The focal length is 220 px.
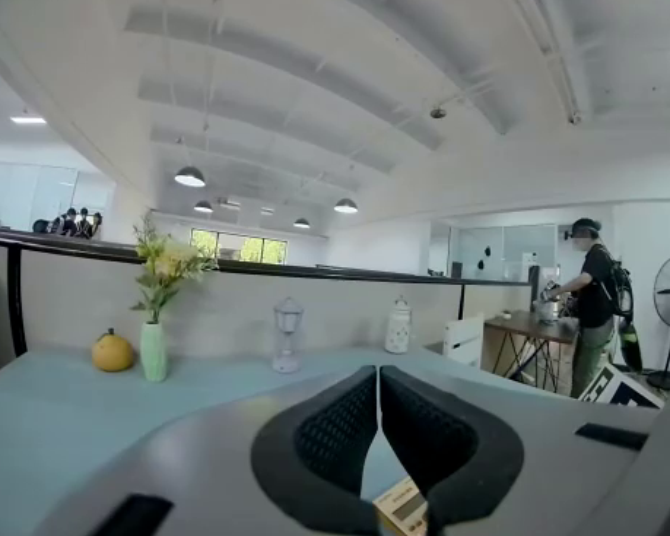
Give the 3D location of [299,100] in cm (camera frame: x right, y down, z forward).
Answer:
(-65.7, -269.8, 307.8)

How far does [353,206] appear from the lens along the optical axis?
4.618 metres

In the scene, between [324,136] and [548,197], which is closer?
[548,197]

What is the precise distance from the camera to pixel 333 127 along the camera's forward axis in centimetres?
373.0

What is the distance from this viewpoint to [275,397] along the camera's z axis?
424 millimetres

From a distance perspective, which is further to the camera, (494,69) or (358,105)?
(358,105)

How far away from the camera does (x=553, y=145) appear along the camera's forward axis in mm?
1993

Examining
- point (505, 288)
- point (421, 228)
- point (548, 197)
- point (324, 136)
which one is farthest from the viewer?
point (421, 228)

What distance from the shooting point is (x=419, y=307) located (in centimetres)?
95.2

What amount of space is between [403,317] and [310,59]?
350.1 centimetres

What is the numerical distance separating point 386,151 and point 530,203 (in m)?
3.006

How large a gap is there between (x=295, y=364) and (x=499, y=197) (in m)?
3.785

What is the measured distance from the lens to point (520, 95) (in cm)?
186.8

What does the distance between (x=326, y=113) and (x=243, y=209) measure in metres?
3.150

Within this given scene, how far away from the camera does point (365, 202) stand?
222.65 inches

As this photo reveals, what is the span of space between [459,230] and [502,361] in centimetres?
440.2

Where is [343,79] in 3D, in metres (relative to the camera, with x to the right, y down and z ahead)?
(0.027, -2.768, 2.654)

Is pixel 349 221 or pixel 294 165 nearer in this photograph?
pixel 294 165

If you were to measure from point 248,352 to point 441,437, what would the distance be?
645 mm

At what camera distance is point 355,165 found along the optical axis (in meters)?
4.804

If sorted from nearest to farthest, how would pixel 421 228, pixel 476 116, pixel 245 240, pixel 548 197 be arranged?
pixel 548 197
pixel 476 116
pixel 421 228
pixel 245 240

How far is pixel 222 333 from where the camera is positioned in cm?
57.8

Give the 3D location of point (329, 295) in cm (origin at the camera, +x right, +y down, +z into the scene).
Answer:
(-2.0, 9.2, 72.9)
